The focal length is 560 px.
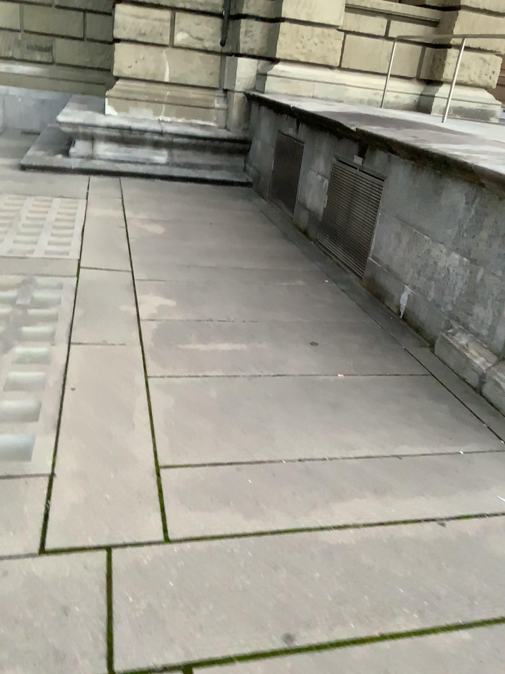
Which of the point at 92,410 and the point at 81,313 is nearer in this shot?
the point at 92,410

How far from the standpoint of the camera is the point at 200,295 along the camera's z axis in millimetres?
4074

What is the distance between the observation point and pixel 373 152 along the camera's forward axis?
15.0 ft

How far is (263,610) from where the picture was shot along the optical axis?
1.68m

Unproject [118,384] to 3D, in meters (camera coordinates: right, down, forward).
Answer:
(-0.66, 0.27, 2.78)

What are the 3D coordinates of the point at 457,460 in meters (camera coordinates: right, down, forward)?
(0.94, 0.60, 2.53)

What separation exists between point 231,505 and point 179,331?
1540mm

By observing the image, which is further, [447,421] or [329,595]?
[447,421]

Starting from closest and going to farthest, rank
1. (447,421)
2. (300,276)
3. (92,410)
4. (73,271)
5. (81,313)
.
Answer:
(92,410) → (447,421) → (81,313) → (73,271) → (300,276)

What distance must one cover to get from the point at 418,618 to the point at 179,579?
2.47ft

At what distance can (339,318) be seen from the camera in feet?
13.1

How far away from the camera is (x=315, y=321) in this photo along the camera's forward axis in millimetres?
3881

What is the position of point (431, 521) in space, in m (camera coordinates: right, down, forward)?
(0.69, 0.74, 2.14)

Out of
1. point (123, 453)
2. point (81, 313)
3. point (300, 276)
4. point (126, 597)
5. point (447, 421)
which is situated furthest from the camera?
point (300, 276)

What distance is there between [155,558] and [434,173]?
3051 mm

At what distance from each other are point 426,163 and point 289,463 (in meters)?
2.38

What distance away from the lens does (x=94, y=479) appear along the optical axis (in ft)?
6.98

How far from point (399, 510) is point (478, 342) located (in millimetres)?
1510

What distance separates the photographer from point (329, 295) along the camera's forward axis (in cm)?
445

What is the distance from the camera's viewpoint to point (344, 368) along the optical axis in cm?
324

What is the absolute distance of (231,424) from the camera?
2.60 meters

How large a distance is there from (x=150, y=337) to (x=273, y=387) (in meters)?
0.86
